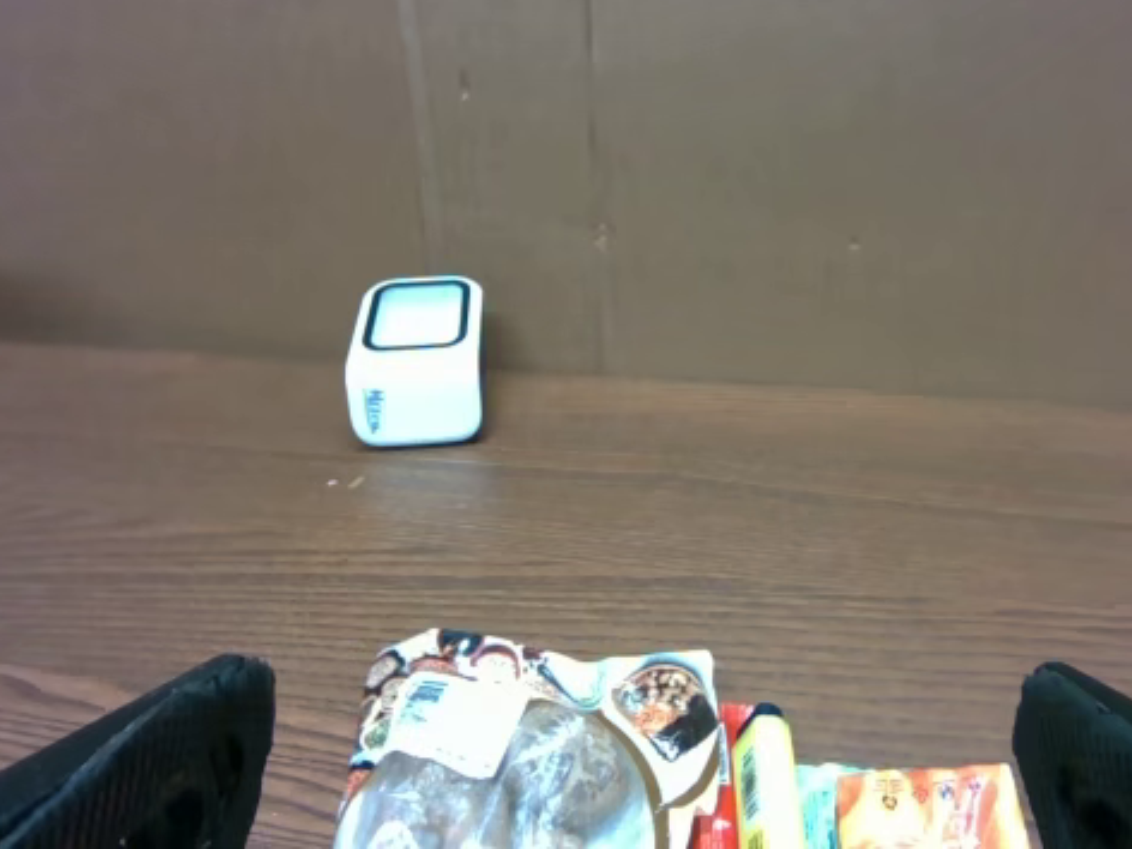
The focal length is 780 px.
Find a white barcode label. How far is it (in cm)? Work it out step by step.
Position in the image: (454, 713)
Edges: (442, 763), (469, 681)
Apparent size = sqrt((469 - 442)^2 + (763 - 681)^2) = 86 px
Real size: about 3.2 cm
Depth = focal length * real size / apparent size = 780 * 3.2 / 86 = 29.0 cm
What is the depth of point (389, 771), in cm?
26.8
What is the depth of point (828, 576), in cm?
40.7
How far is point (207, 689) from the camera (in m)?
0.083
